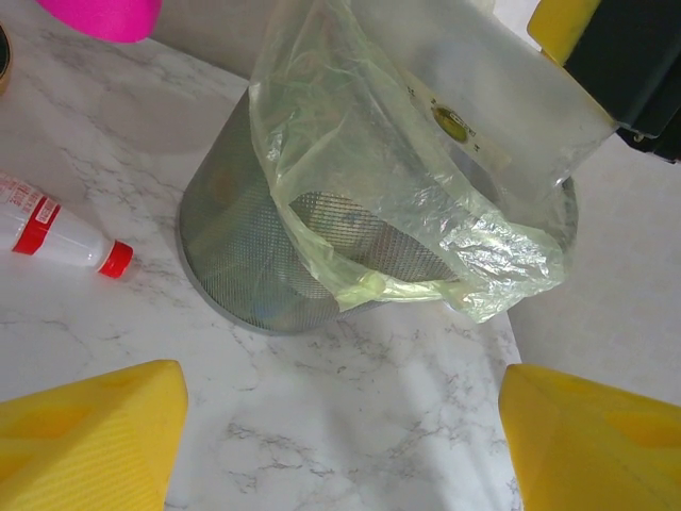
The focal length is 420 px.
Input: Determine whether the surface at (295, 187) or the surface at (159, 157) is closer to the camera.
A. the surface at (159, 157)
B. the surface at (295, 187)
Output: B.
Input: Which is the more faraway one, the surface at (583, 64) or the surface at (445, 485)?
A. the surface at (583, 64)
B. the surface at (445, 485)
Output: B.
Input: Depth estimate for the surface at (475, 405), please.
A. 11.2 inches
B. 5.3 inches
C. 23.7 inches
Output: C.
